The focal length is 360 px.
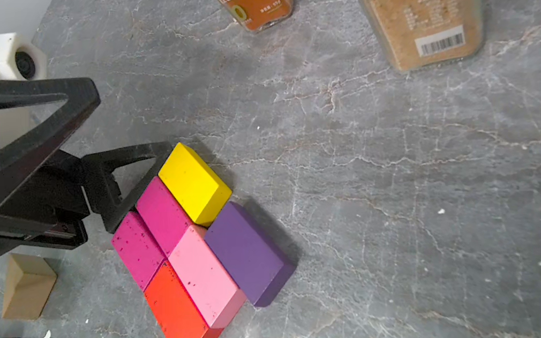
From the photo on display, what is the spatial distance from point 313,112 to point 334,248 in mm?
86

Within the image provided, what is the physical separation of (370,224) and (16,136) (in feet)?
0.695

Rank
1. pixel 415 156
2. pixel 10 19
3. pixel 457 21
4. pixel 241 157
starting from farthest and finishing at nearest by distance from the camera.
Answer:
pixel 10 19
pixel 241 157
pixel 415 156
pixel 457 21

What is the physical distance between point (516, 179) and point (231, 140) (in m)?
0.185

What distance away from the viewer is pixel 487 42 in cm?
18.7

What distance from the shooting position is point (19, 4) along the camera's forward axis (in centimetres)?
61.1

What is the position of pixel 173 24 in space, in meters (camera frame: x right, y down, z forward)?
(-0.092, -0.129, 0.367)

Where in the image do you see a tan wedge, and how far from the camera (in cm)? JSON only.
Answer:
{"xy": [27, 286], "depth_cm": 33.0}

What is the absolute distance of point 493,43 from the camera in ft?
0.607

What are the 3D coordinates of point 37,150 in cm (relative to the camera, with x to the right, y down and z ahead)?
(-11.9, -0.8, 19.8)

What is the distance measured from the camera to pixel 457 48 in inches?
7.10

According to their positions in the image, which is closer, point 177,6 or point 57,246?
point 57,246

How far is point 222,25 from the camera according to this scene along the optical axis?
32.3 cm

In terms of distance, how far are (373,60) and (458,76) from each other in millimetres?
53

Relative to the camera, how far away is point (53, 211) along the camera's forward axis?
25.0 cm

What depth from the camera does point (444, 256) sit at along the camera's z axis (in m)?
0.166

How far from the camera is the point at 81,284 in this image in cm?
32.2

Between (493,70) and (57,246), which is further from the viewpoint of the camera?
(57,246)
